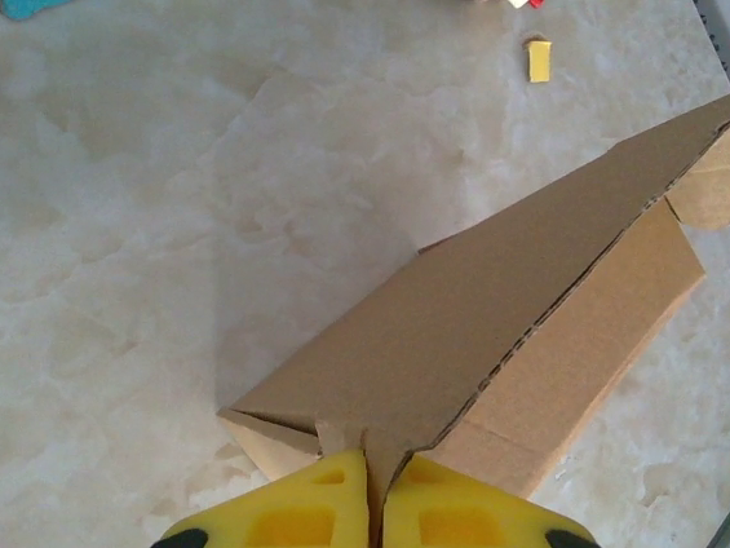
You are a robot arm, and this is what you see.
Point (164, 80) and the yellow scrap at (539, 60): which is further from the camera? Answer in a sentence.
Between point (164, 80) and the yellow scrap at (539, 60), the object deeper in the scene is the yellow scrap at (539, 60).
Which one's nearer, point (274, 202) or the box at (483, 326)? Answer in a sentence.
Comparing point (274, 202) with the box at (483, 326), the nearer to the camera is the box at (483, 326).
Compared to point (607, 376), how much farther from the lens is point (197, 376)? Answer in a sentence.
The front-to-back separation from point (607, 376) back to point (197, 376) is 10.1cm.
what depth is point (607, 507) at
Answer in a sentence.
The image puts point (607, 507) at a depth of 34.7cm.
